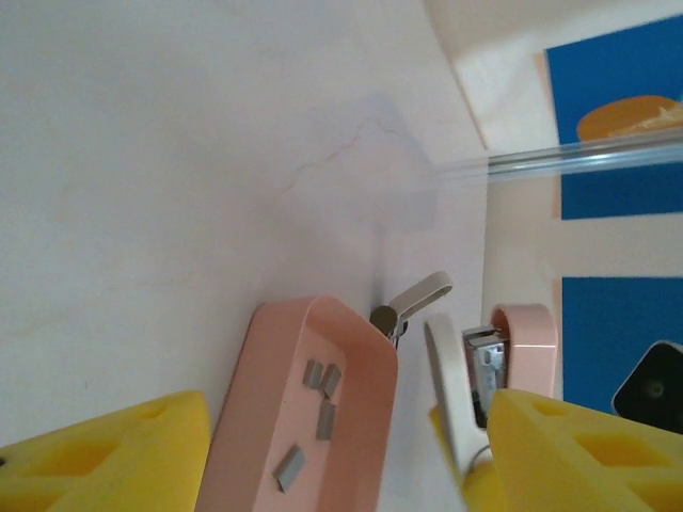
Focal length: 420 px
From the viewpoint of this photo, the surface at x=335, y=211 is 33.2 cm away.
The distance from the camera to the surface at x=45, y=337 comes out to 15.4 cm.
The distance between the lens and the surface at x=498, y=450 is 8.9 cm.
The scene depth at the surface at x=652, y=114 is 69.0 cm.
